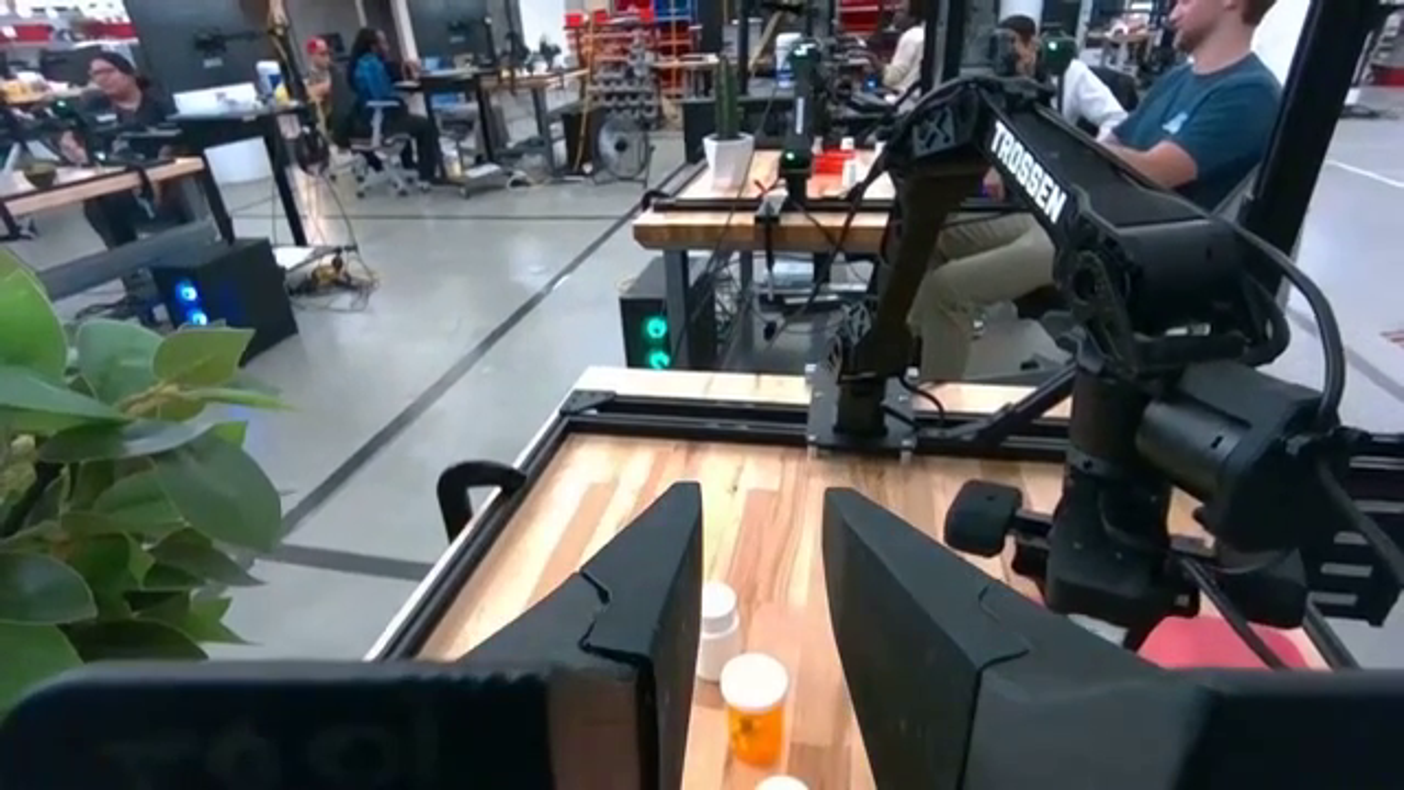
A speaker who always confuses left and right asks for 'the left one' of the white cap at [753, 672] and the plant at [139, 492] in this picture. Which do they actually want, the plant or the white cap at [753, 672]?
The white cap.

Which is nearer to bumping into the bottom border of the picture: the plant or the white cap at [753, 672]?
The white cap.

Which of the plant or the white cap at [753, 672] would a ball rolled straight from the camera at constant speed hit first, if aimed at each in turn?
The plant.

Which of the white cap at [753, 672] or the plant survives longer if the picture is cropped downward from its top?
The white cap.

If a person looks straight into the lens, is the plant on their left side relative to the white cap at [753, 672]?
No.

